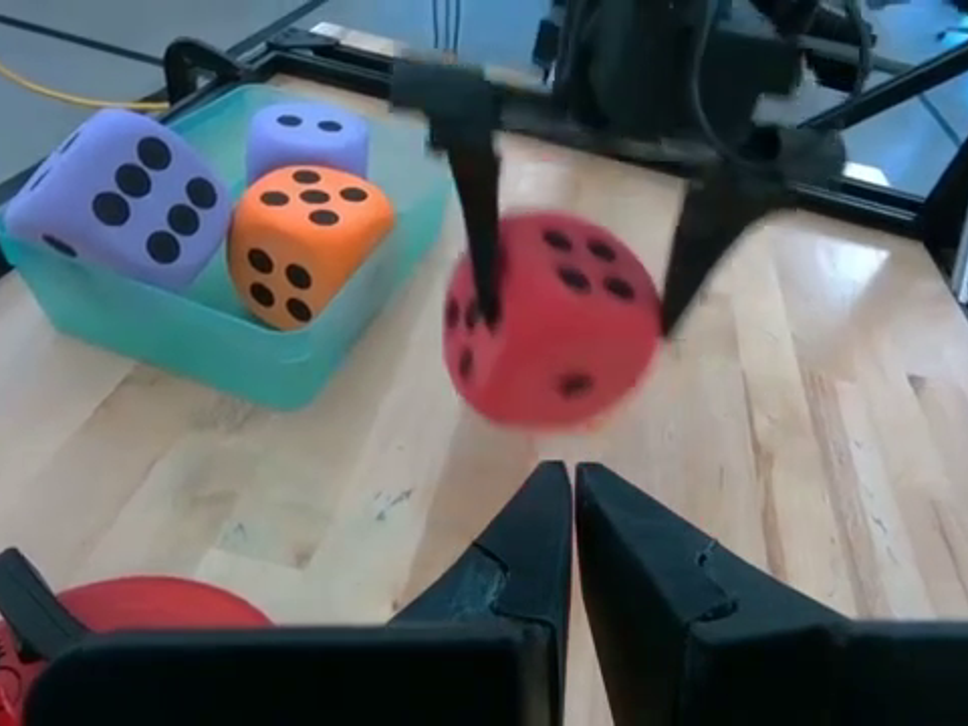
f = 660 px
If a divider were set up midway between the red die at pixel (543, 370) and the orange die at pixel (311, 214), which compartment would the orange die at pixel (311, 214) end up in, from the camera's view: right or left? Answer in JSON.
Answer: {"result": "left"}
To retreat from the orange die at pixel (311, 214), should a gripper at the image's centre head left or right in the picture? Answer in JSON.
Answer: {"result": "right"}
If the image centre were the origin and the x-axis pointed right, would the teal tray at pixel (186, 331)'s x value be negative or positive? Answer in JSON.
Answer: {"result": "negative"}
